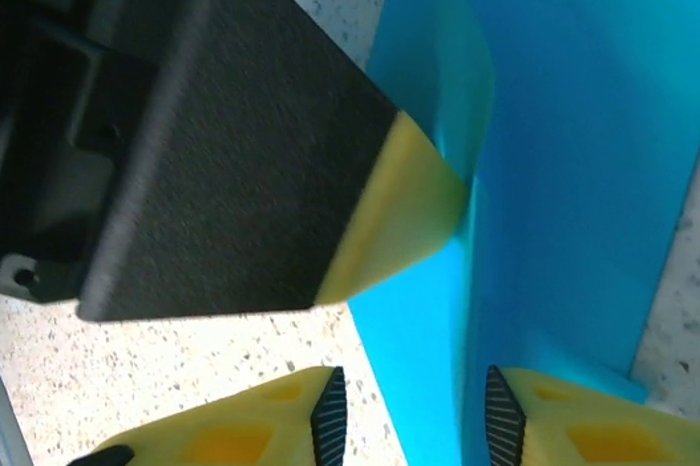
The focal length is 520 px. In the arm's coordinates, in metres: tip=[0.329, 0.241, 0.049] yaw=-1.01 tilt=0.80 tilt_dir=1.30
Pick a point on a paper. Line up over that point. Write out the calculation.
Paper: at (606, 75)
Where the gripper would land: (511, 354)
Offset right in the picture: about 0.025 m
Offset up in the picture: about 0.064 m
Picture right, in the arm's axes = (cos(yaw), sin(yaw)) = (cos(-1.01), sin(-1.01)) = (0.532, -0.847)
Picture up, in the arm's axes = (-sin(yaw), cos(yaw)) = (0.847, 0.532)
Move = offset right * picture right + offset up * picture up = 0.025 * (0.532, -0.847) + 0.064 * (0.847, 0.532) = (0.068, 0.013) m
New position = tip + move = (0.329, 0.241) + (0.068, 0.013) = (0.397, 0.254) m
Distance to move = sqrt(0.068^2 + 0.013^2) = 0.069 m
Lined up before the move (within 0.02 m)? 0.069 >= 0.02, so no
